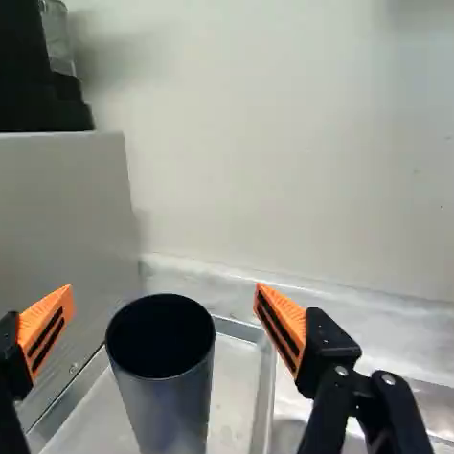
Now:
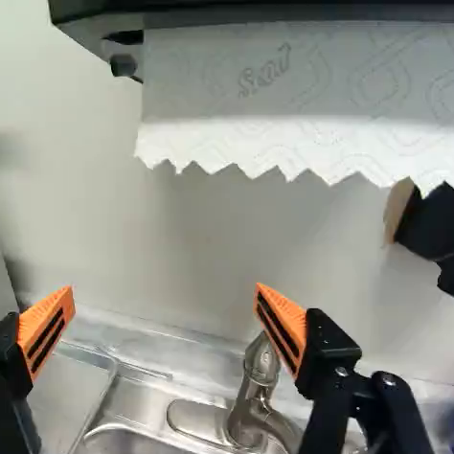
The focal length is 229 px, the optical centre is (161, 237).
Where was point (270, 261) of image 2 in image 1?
out of view
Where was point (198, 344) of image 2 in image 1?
[404, 309]
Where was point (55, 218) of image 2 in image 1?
[190, 144]
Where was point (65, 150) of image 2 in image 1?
[223, 36]
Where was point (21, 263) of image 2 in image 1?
[134, 214]
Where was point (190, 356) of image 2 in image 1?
[385, 329]
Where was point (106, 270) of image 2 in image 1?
[255, 209]
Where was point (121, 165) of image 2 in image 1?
[312, 36]
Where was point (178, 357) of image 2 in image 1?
[363, 331]
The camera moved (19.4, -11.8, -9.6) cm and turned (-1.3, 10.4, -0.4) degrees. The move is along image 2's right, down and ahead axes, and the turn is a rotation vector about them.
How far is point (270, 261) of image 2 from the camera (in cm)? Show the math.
Same point in image 1: out of view, so can't triangulate
Depth ≈ 36.8 cm
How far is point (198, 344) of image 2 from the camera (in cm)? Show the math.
Same point in image 1: (404, 309)
Lens distortion: too large to triangulate
Depth ≈ 45.1 cm
